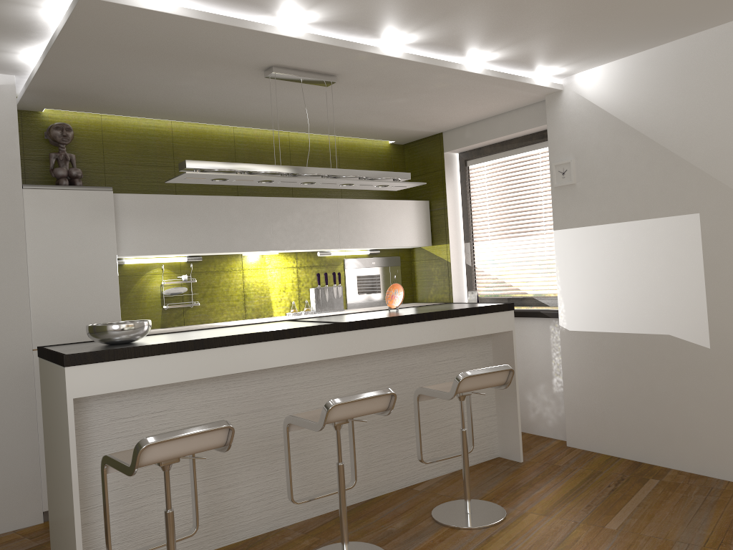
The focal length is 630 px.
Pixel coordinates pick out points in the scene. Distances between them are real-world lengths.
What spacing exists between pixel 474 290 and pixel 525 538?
2.93 metres

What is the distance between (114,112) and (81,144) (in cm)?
32

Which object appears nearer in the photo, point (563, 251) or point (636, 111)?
point (636, 111)

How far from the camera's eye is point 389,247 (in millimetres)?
5800

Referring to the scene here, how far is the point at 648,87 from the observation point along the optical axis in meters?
4.17

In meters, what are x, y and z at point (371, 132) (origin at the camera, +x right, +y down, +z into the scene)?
(0.05, -1.28, 5.71)

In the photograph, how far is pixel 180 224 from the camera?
4.62 metres

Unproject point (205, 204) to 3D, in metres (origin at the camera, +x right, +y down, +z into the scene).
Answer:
(-1.20, -0.53, 4.74)

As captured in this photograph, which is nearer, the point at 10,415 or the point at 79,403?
the point at 79,403

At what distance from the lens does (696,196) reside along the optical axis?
156 inches

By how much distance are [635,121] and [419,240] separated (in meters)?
2.27

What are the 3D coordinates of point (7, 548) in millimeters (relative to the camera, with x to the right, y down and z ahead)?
(-2000, 1525, 3537)

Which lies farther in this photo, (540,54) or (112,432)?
(540,54)

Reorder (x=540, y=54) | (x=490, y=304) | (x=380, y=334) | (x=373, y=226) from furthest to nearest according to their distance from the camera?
(x=373, y=226)
(x=490, y=304)
(x=540, y=54)
(x=380, y=334)

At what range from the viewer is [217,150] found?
16.9 ft

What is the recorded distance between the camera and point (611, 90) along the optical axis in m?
4.38

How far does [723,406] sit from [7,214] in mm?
4515

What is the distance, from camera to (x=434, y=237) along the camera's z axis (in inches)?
238

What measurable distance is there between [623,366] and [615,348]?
13 cm

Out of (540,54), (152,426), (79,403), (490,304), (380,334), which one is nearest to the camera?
(79,403)

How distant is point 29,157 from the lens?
14.3 feet

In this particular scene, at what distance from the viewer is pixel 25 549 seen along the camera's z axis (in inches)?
138

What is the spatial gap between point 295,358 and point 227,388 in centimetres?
40
